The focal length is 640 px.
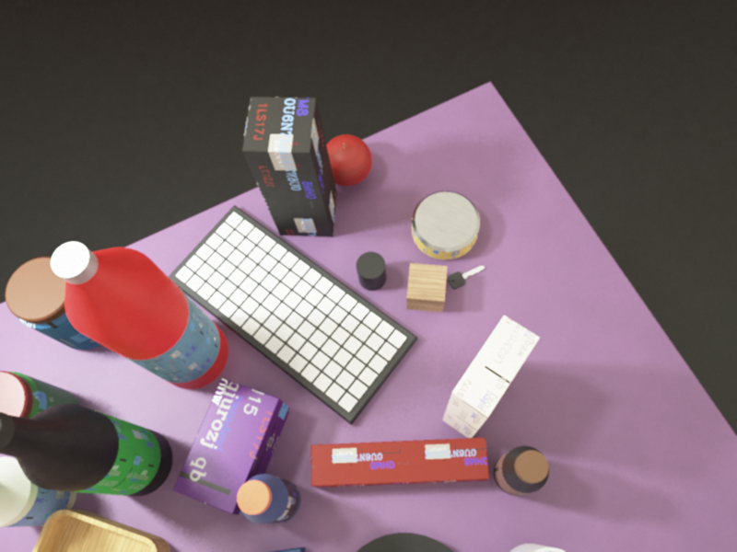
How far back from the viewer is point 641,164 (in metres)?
1.74

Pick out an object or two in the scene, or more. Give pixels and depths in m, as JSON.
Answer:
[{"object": "can", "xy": [445, 224], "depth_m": 0.797}, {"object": "block", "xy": [426, 287], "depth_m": 0.760}, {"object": "bottle", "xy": [140, 314], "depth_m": 0.559}]

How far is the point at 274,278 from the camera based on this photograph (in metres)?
0.81

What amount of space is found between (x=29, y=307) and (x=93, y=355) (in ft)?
0.41

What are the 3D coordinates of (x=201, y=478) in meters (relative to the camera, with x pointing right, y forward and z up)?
(-0.175, 0.670, -0.212)

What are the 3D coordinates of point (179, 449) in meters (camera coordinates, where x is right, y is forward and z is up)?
(-0.222, 0.753, -0.204)

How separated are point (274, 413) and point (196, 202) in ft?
3.94

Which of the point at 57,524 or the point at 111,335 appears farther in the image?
the point at 57,524

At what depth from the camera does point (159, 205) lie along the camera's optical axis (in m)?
1.78

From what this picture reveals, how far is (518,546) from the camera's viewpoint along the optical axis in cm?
69.6

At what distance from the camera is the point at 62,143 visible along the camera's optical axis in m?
1.87

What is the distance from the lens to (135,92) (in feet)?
6.31

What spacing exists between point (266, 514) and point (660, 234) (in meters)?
1.40

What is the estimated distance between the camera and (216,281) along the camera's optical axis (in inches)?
31.79

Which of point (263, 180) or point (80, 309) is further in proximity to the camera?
point (263, 180)

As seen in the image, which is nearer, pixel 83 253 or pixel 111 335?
pixel 83 253

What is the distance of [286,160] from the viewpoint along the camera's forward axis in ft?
2.17

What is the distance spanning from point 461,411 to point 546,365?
18.1 cm
